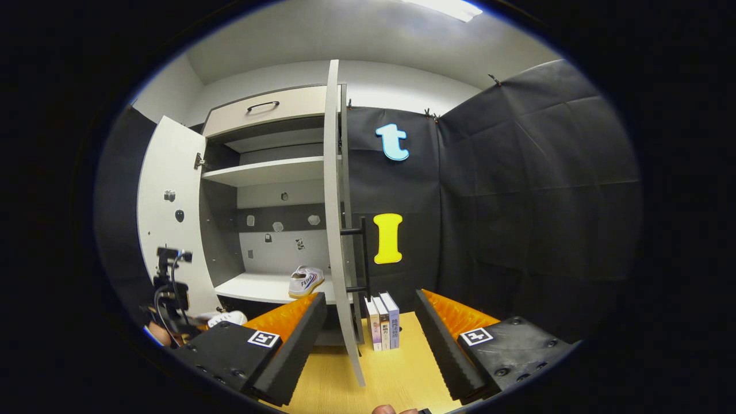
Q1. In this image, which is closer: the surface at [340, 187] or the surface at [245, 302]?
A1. the surface at [340, 187]

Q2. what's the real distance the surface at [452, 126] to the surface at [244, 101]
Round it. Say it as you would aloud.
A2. one hundred twenty-two centimetres

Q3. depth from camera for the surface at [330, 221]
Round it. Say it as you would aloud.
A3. twenty-two centimetres

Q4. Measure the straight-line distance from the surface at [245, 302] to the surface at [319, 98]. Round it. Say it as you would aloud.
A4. one hundred centimetres

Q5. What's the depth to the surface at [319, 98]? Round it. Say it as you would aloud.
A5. forty-nine centimetres

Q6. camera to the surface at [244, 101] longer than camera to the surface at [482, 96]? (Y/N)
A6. N

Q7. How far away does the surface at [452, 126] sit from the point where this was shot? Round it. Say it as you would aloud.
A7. one hundred six centimetres

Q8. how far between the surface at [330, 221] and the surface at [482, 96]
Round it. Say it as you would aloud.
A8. one hundred fifteen centimetres

